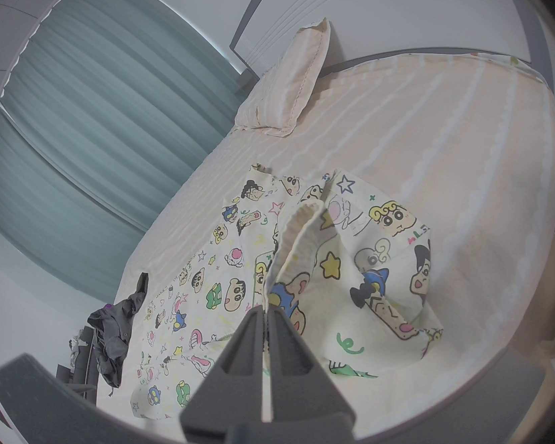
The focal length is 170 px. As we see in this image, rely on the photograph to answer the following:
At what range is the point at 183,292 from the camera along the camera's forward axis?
1.120 feet

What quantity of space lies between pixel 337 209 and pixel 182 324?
34.7 cm

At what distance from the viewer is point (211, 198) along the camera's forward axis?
56.0cm

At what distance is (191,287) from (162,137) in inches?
57.45

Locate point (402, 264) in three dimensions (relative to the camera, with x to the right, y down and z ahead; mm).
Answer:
(111, 37, 134)

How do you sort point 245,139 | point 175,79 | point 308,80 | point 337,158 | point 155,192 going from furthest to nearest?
point 155,192 → point 175,79 → point 245,139 → point 308,80 → point 337,158

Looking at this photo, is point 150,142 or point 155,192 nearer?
point 150,142

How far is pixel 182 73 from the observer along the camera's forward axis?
1.019 m

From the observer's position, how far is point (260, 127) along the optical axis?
0.649 m

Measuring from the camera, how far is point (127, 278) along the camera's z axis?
0.900 metres

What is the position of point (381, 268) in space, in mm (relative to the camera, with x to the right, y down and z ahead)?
(94, 42, 141)

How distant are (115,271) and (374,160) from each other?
2545mm

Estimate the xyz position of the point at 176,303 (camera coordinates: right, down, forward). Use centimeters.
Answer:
(-23.1, 19.1, 34.0)

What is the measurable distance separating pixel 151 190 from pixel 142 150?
37.9 centimetres

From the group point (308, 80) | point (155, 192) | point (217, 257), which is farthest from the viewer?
point (155, 192)

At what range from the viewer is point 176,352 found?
0.250 metres

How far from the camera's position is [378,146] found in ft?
0.780

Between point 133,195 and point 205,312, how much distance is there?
1654mm

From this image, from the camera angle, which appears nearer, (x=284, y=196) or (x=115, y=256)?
(x=284, y=196)

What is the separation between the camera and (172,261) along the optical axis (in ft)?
1.614

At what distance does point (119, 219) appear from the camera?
1314 millimetres

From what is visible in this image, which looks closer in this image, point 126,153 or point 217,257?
point 217,257

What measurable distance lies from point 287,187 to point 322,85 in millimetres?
490
